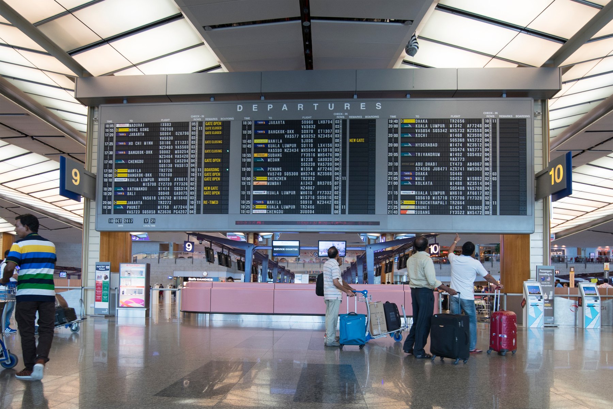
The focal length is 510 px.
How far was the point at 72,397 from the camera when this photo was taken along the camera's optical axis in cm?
389

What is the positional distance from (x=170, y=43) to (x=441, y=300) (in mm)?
8372

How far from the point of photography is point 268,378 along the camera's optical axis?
4707mm

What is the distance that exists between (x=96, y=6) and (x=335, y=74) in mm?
4620

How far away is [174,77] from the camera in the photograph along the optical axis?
10.8m

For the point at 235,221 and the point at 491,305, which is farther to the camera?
the point at 491,305

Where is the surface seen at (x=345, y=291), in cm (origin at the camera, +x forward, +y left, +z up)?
(732, -56, -124)

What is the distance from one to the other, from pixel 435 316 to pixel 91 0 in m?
7.14

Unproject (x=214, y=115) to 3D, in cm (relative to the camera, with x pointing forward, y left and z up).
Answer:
(1032, 184, 179)

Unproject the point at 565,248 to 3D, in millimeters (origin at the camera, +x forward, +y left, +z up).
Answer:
(57312, -28844, -4918)

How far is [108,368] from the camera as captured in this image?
16.8ft

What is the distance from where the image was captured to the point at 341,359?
6.09 m

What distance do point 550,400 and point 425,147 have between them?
642cm

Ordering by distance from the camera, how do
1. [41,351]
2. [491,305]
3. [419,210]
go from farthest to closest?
[491,305] → [419,210] → [41,351]

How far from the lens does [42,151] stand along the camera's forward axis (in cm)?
1769

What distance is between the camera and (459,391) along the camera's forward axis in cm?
435

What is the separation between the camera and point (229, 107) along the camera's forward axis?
33.9ft

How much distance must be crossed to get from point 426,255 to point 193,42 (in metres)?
6.62

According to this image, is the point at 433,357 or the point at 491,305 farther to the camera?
the point at 491,305

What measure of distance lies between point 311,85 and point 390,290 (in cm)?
494

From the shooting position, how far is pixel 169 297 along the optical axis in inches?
1254

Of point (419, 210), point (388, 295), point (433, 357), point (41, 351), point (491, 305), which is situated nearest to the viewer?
point (41, 351)
